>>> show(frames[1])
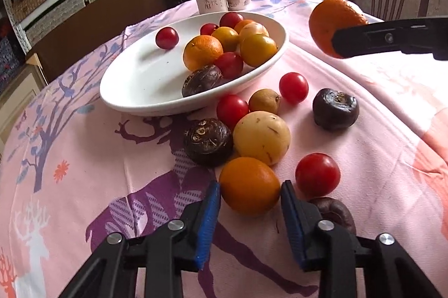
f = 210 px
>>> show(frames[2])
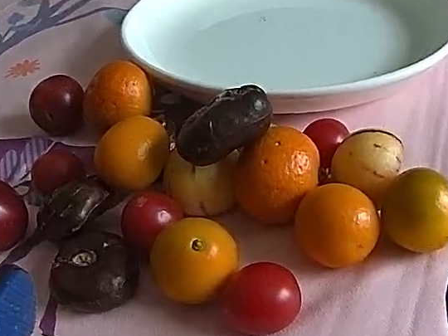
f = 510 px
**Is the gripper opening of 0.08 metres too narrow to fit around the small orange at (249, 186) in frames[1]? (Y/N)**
N.

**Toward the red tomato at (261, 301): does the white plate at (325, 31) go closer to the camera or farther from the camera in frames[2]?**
Closer.

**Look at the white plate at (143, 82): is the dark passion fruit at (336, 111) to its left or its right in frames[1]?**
Right.

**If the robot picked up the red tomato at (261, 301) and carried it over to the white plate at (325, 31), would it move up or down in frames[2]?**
Up.

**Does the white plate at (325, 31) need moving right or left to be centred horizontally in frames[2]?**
Left.

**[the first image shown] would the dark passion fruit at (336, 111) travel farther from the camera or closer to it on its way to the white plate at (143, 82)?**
Farther.

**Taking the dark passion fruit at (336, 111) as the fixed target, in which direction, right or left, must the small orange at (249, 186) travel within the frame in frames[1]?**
Right.

